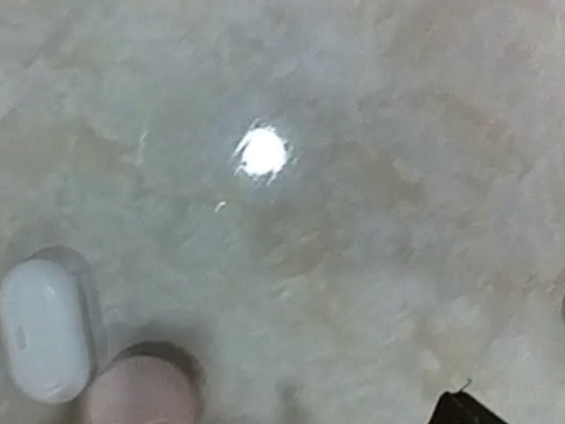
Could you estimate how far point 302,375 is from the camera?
26.9 centimetres

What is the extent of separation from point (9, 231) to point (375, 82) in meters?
0.195

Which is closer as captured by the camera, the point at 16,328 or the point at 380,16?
the point at 16,328

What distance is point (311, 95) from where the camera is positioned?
278 millimetres

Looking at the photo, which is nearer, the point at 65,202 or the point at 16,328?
the point at 16,328

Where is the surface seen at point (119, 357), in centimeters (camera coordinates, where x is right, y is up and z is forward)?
(-7.5, -7.0, 26.0)

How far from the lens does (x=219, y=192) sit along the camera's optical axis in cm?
27.0

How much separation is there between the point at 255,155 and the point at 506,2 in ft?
0.544

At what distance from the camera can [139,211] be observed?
0.870 feet

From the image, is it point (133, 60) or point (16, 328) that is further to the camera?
point (133, 60)

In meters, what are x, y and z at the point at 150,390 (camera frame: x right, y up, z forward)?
(-0.057, -0.081, 0.246)

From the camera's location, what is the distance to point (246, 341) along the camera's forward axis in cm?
26.7

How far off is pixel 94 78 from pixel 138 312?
0.379 feet

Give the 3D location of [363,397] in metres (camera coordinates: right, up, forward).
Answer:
(0.041, -0.090, 0.271)

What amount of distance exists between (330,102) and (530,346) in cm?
16.4

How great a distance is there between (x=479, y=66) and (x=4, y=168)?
0.248 meters

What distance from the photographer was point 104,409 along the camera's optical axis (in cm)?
24.5

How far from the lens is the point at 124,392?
9.69 inches

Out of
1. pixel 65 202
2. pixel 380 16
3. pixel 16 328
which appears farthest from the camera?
pixel 380 16

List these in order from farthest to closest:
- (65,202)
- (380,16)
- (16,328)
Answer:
1. (380,16)
2. (65,202)
3. (16,328)

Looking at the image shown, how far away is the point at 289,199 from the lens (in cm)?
27.3

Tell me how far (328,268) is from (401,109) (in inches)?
3.38

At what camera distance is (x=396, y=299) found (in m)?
0.276
